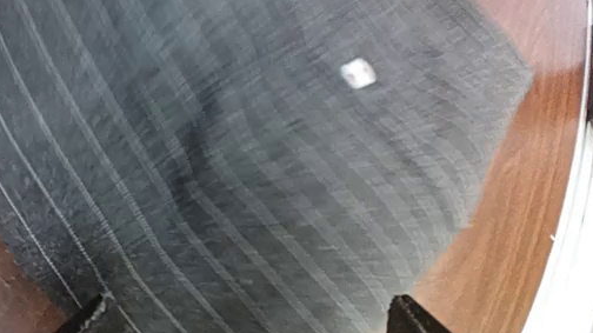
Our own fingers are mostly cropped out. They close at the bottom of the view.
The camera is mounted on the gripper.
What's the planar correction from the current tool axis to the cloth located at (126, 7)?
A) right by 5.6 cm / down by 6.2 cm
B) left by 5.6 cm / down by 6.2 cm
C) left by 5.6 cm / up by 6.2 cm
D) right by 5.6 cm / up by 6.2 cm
C
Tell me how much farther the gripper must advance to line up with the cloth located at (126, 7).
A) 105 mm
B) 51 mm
A
